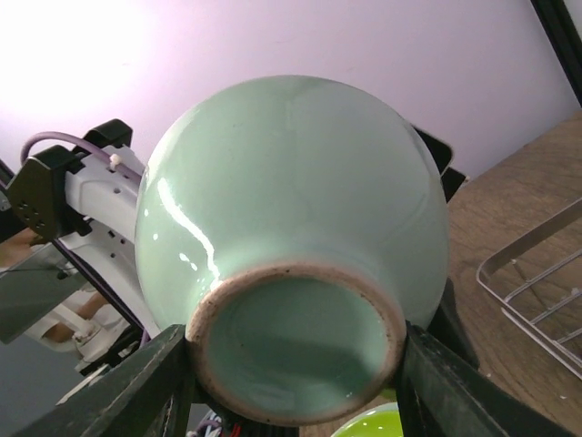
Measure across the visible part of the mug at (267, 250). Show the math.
Real size: about 9.1 cm
Opposite edges: (135, 250), (447, 250)
Size in the image = 447 - 135 = 312 px
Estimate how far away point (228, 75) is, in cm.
66.9
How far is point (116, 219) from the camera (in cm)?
33.1
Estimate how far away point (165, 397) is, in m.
0.074
